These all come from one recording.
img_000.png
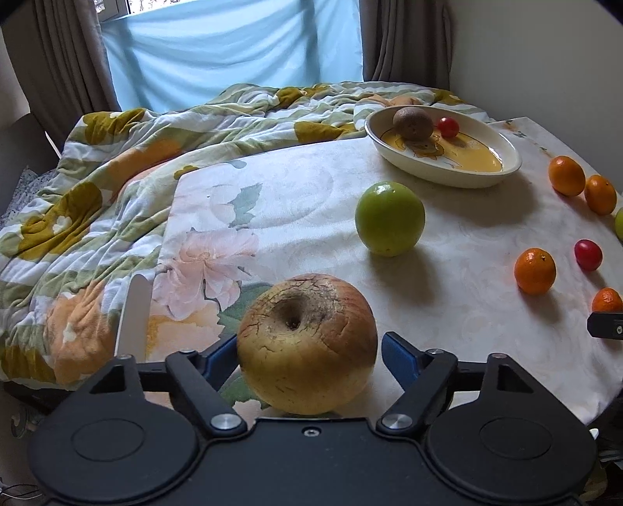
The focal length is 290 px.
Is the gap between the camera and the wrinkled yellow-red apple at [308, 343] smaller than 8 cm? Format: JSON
{"value": false}

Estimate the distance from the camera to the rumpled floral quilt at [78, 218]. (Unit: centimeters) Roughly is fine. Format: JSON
{"value_cm": 62}

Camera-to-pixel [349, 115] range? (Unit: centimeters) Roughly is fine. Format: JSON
{"value_cm": 81}

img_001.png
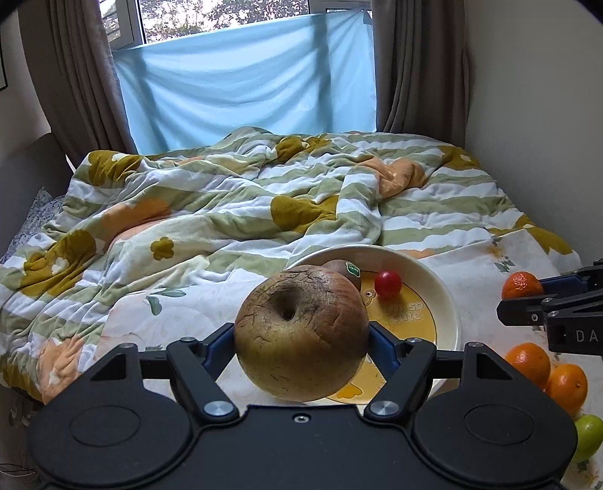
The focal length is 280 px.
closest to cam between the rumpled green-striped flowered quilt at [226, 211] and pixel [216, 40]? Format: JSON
{"value": "rumpled green-striped flowered quilt at [226, 211]"}

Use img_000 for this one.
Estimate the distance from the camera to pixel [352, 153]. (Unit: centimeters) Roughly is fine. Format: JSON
{"value_cm": 33}

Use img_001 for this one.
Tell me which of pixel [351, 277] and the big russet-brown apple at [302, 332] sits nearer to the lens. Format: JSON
{"value": "big russet-brown apple at [302, 332]"}

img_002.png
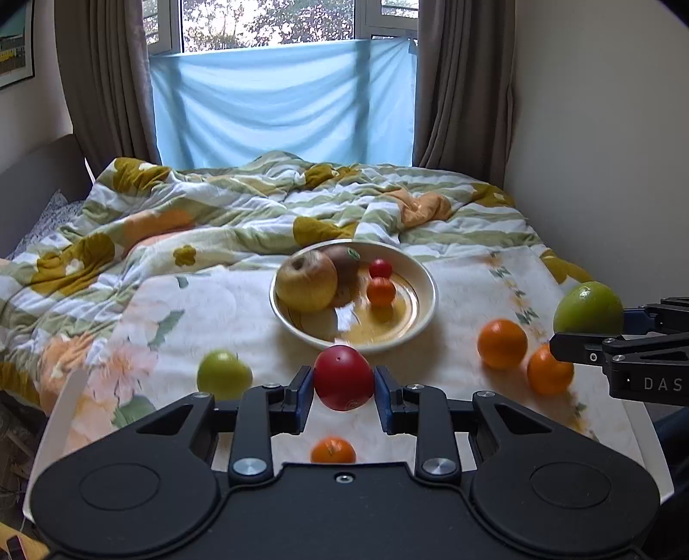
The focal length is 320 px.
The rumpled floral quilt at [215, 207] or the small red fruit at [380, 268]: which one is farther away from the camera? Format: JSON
{"value": "rumpled floral quilt"}

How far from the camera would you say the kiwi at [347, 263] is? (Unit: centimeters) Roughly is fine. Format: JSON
{"value_cm": 40}

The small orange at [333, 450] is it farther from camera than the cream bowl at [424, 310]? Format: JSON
{"value": false}

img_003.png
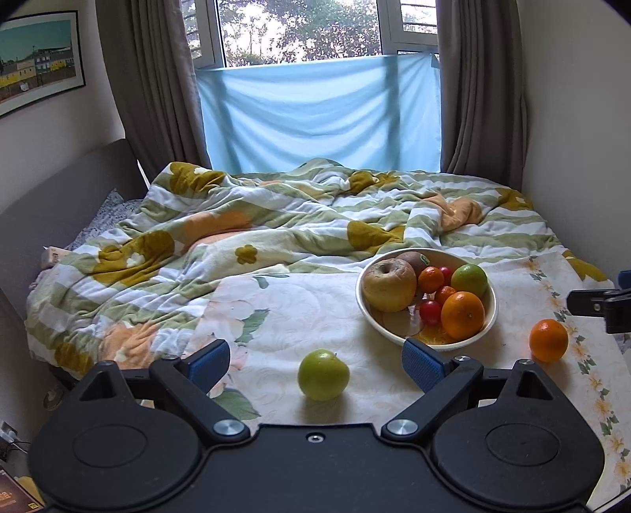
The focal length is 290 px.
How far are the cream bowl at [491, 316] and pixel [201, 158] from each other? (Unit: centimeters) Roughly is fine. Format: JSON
{"value_cm": 151}

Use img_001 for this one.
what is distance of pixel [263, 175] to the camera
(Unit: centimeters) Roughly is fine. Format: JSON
{"value_cm": 93}

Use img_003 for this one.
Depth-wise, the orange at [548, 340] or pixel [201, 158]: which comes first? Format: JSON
{"value": "orange at [548, 340]"}

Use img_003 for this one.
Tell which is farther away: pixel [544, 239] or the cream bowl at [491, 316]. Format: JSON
{"value": "pixel [544, 239]"}

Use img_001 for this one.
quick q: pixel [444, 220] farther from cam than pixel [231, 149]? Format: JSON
{"value": false}

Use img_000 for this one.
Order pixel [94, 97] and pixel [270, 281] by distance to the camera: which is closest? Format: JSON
{"value": "pixel [270, 281]"}

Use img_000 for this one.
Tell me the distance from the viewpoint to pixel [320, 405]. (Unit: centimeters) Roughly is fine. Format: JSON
{"value_cm": 11}

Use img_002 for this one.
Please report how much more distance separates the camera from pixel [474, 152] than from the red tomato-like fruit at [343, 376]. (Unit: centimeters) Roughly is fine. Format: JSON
{"value_cm": 118}

